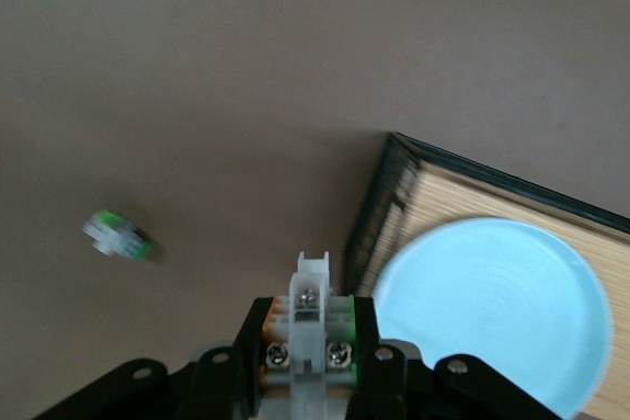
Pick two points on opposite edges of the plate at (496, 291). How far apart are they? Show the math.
Real size ≈ 17.3 cm
Opposite edges: (389, 262), (610, 345)
Size in pixels = √((610 - 389)² + (345 - 262)²) = 236 px
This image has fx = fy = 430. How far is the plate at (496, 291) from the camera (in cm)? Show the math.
Distance = focal length × real size / size in pixels = 430 × 17.3 / 236 = 31.5 cm
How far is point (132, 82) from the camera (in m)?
0.486
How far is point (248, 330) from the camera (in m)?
0.134
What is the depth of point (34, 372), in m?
0.546
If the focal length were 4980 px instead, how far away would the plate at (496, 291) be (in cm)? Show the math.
Distance = focal length × real size / size in pixels = 4980 × 17.3 / 236 = 365.1 cm
